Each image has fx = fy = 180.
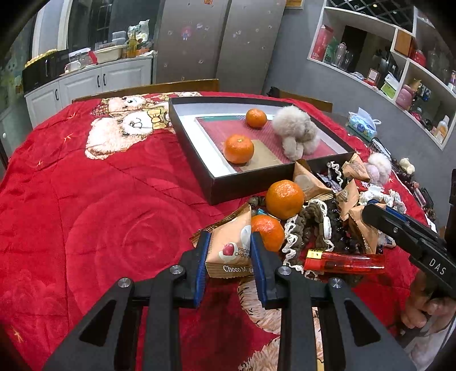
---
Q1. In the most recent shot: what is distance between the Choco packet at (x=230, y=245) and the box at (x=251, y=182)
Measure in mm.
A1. 86

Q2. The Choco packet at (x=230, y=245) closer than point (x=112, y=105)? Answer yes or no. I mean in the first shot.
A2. Yes

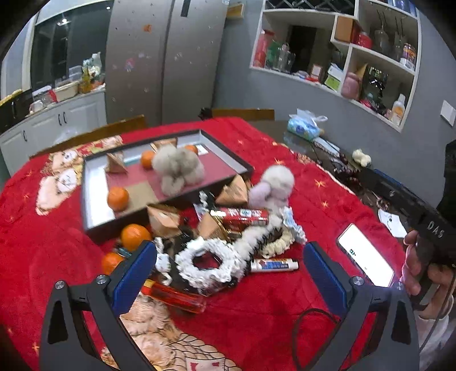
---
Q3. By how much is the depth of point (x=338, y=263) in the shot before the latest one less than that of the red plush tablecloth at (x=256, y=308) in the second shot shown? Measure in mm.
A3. 59

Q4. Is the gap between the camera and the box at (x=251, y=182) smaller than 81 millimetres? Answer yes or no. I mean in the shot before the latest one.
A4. No

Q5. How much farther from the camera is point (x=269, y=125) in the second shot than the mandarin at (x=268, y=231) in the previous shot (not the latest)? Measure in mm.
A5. 604

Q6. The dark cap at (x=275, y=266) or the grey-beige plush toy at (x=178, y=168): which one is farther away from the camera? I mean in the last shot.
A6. grey-beige plush toy

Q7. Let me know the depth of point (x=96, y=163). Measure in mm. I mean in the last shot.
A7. 306

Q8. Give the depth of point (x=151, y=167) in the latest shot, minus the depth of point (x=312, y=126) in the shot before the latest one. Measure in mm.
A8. 78

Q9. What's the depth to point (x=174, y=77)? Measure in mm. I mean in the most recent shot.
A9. 1063

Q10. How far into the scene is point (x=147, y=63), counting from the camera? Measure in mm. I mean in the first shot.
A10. 1048

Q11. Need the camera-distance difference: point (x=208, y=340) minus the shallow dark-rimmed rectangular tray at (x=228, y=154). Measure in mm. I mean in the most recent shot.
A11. -247

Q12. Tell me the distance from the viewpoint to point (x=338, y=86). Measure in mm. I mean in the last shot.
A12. 660

